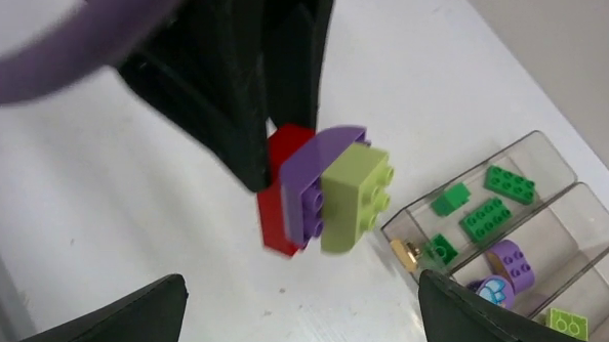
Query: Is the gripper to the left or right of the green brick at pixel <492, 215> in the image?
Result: Left.
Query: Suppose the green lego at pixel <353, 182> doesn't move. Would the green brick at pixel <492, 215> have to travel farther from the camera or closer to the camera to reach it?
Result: Closer.
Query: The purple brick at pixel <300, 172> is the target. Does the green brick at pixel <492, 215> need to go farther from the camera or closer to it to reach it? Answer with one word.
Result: Closer.
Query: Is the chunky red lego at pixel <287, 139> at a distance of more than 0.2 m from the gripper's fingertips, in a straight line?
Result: Nope.
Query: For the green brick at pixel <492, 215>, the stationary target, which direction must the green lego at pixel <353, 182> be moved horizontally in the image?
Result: Right.
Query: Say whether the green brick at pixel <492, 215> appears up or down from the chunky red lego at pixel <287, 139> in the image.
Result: Down.
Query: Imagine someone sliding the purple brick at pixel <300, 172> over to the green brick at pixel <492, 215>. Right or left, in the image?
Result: Right.
